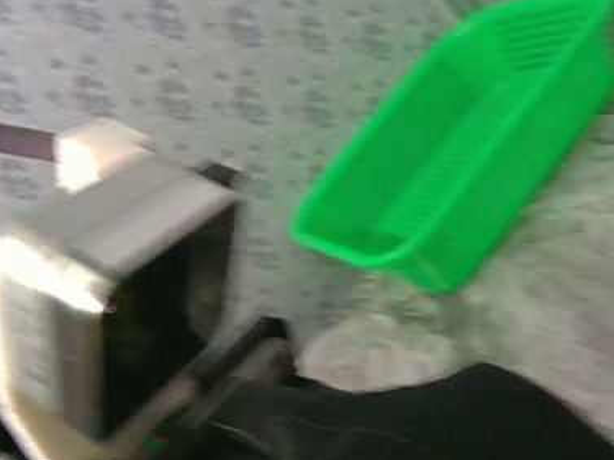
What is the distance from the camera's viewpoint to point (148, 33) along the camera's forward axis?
686mm

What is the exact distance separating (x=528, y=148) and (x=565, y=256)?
0.111 m

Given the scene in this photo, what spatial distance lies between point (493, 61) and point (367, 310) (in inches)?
14.07

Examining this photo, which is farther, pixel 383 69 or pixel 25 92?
pixel 383 69

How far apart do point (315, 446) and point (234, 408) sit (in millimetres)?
72

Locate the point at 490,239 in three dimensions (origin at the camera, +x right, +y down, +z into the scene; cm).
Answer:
(17.6, 1.0, 61.6)

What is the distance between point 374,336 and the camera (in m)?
0.665

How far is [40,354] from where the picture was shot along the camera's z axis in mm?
112

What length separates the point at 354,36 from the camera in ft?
2.584

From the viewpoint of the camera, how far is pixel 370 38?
0.798 meters

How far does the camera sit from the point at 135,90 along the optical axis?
2.252 feet

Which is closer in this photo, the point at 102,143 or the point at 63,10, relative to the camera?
the point at 102,143

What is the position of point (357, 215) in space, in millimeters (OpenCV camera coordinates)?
(62, -17, 789)

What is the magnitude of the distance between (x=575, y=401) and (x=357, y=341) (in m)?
0.266

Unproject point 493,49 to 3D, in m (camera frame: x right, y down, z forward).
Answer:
(0.230, -0.222, 0.799)

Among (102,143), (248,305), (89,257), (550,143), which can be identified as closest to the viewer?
(89,257)

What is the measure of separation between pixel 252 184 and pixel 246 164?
0.024m

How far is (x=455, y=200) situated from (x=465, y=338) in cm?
12.4

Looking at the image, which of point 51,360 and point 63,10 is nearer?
point 51,360

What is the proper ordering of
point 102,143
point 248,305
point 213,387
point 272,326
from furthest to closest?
point 248,305
point 272,326
point 213,387
point 102,143

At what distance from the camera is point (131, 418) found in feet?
0.425

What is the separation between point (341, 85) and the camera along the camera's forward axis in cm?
78.8

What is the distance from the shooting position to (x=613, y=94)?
0.662m
